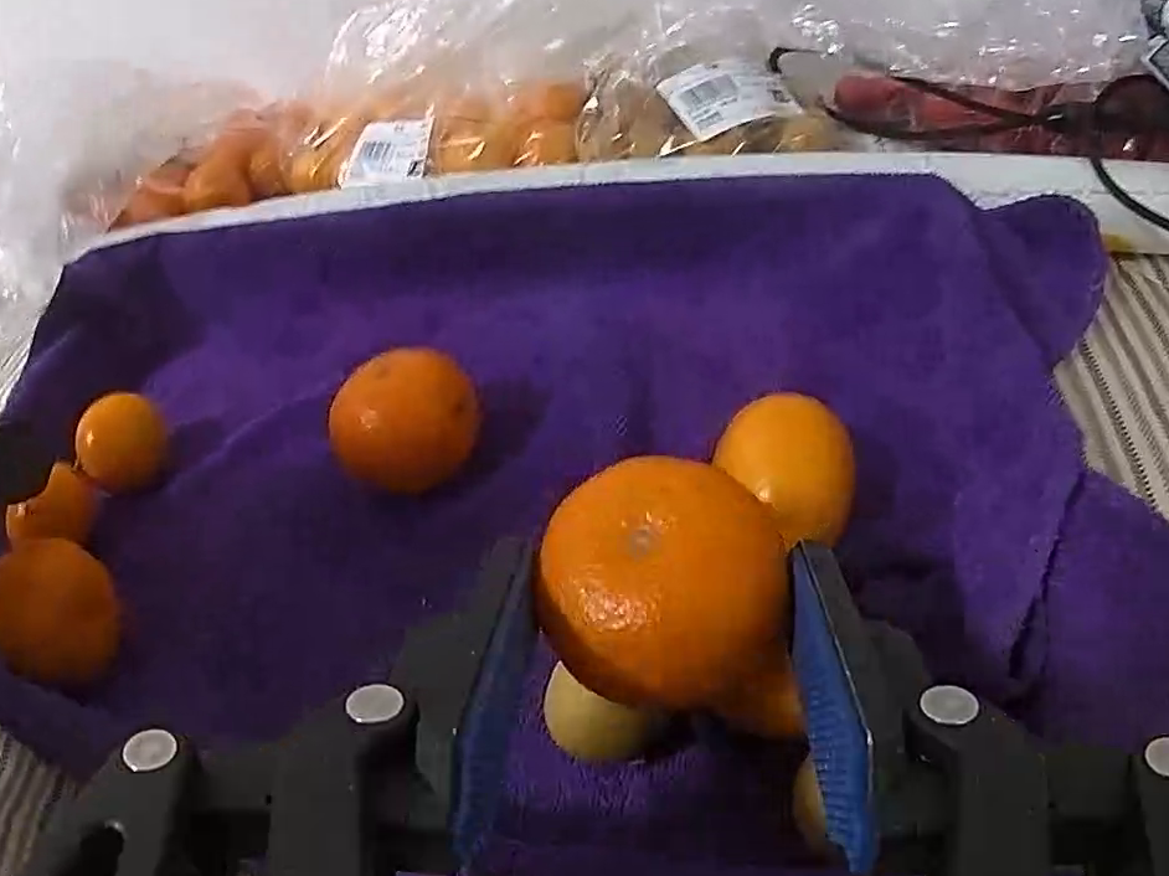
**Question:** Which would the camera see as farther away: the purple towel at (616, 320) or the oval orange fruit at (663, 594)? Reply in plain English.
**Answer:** The purple towel is the more distant one.

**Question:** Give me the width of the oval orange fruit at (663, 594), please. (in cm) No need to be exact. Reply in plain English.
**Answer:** About 4 centimeters, judging by the image.

